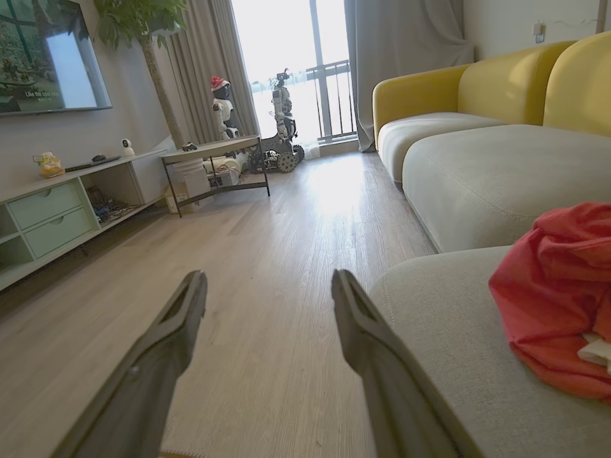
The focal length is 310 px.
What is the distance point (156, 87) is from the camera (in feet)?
8.972

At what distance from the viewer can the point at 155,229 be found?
2217 millimetres

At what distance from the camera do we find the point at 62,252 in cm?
153.4

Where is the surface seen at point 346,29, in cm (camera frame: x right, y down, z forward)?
(43.6, -215.0, 345.3)

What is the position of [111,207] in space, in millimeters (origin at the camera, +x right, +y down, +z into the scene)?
(-1366, -149, 2074)

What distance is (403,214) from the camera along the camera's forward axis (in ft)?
5.494

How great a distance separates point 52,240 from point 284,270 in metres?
1.253

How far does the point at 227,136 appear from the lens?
3.397m

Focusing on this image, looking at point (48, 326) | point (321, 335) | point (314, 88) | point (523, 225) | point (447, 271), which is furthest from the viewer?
point (314, 88)

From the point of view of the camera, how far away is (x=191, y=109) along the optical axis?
362.0cm

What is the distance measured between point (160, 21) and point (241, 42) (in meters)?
1.134

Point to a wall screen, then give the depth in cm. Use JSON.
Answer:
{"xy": [0, 51], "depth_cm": 153.5}

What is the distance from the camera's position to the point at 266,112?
12.834 ft

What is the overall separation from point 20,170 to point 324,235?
180.5 centimetres

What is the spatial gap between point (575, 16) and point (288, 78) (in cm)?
264.6

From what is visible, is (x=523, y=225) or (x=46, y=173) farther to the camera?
(x=46, y=173)

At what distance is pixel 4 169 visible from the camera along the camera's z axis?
155.6 centimetres

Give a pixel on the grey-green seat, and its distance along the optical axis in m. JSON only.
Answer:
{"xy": [452, 331], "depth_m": 0.363}

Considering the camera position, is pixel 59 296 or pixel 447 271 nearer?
pixel 447 271
